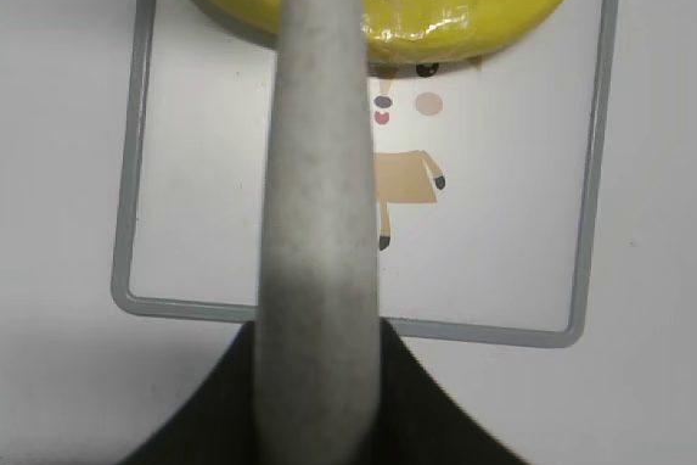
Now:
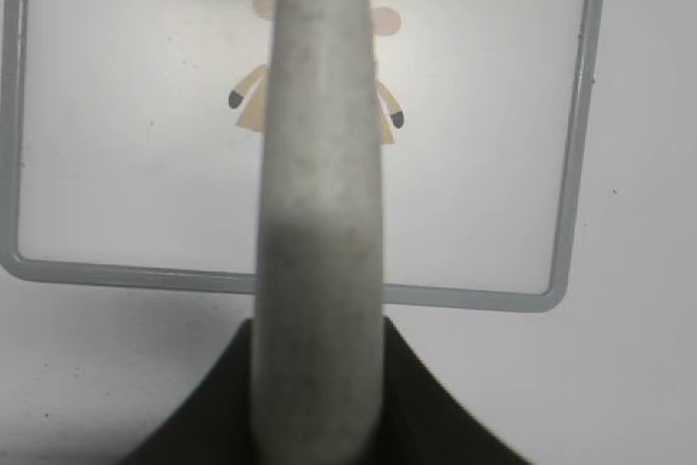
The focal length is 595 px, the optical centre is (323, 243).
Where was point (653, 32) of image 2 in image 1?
[652, 113]
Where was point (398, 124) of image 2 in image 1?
[440, 186]
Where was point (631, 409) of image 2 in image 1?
[643, 433]
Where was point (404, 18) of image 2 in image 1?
[445, 101]
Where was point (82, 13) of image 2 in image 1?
[188, 100]
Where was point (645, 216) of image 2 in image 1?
[649, 265]
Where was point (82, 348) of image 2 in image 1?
[176, 372]
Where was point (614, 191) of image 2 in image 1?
[623, 244]
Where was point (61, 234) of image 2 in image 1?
[165, 276]
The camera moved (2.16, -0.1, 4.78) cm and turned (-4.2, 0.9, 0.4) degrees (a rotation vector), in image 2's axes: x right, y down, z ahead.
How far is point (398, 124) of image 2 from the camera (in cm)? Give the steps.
Match in image 1: (440, 186)
Lens distortion: small
With the camera's turn undone = (440, 186) rotated by (4.2, -0.9, -0.4) degrees = (431, 141)
Disparity in x = 431 − 398 = 33 px
Pixels from centre = 431 − 323 = 108 px
Depth = (focal length × move right − pixels from centre × move ahead) ÷ disparity = (595 × 2.16 − 108 × 4.78) ÷ 33 = (1285.2 − 516.24) ÷ 33 = 768.96 ÷ 33 = 23.3 cm
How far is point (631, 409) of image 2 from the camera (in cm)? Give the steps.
Match in image 1: (643, 433)
Lens distortion: small
With the camera's turn undone = (643, 433) rotated by (4.2, -0.9, -0.4) degrees = (626, 382)
Disparity in y = 382 − 409 = -27 px
Pixels from centre = 382 − 243 = 139 px
Depth = (focal length × move down − pixels from centre × move ahead) ÷ disparity = (595 × (-0.1) − 139 × 4.78) ÷ (-27) = (-59.5 − 664.42) ÷ (-27) = -723.92 ÷ (-27) = 26.8 cm
